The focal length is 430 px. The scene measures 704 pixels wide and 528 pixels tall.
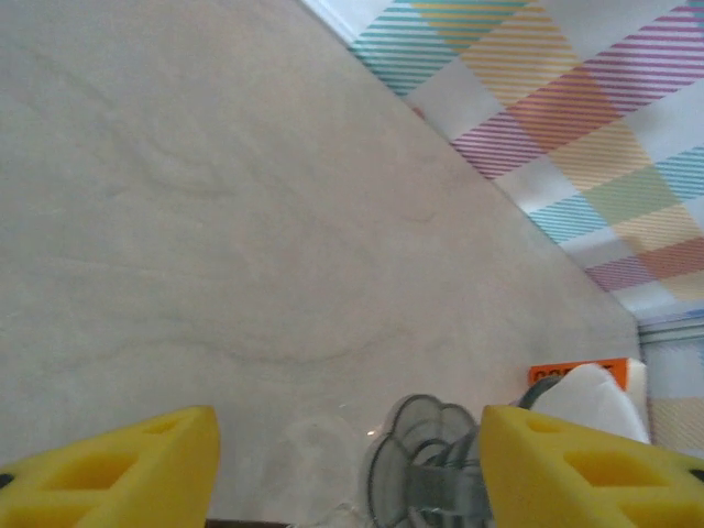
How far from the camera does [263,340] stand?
12.18 inches

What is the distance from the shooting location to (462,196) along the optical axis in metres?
0.534

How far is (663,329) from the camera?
0.799m

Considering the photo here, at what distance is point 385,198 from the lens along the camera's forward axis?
17.24 inches

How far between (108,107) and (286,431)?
0.250 meters

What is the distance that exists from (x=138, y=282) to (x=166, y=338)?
0.039m

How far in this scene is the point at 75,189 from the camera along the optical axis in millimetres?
256

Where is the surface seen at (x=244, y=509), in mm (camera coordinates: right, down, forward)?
(-63, 153, 269)

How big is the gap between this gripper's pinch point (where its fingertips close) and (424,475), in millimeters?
130

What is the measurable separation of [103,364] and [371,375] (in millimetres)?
203

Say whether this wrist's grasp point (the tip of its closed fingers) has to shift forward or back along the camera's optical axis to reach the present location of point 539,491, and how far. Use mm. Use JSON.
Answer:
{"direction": "back", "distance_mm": 26}

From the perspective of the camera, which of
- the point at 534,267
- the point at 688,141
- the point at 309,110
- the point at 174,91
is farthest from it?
the point at 534,267

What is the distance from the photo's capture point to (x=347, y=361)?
352 millimetres

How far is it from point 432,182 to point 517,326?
0.683 feet

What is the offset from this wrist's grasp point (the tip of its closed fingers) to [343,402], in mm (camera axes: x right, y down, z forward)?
(-2, 72, 246)

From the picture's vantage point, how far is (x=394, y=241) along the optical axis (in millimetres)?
429

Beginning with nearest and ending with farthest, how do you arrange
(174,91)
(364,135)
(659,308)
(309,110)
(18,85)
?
(18,85) → (174,91) → (309,110) → (364,135) → (659,308)

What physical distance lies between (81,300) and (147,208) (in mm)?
72

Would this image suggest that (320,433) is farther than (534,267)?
No

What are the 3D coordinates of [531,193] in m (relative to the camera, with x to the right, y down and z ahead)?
(0.259, -0.101, 0.598)

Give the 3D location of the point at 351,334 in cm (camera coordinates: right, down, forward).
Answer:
(0.5, 5.8, 36.2)

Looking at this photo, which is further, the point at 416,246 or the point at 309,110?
the point at 416,246

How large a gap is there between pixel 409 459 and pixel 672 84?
466mm

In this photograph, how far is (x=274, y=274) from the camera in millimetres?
330

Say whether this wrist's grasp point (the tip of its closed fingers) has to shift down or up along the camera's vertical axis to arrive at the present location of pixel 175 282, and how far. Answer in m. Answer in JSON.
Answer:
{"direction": "up", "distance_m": 0.024}

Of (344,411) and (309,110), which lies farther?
(309,110)

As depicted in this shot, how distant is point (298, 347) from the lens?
32.6 centimetres
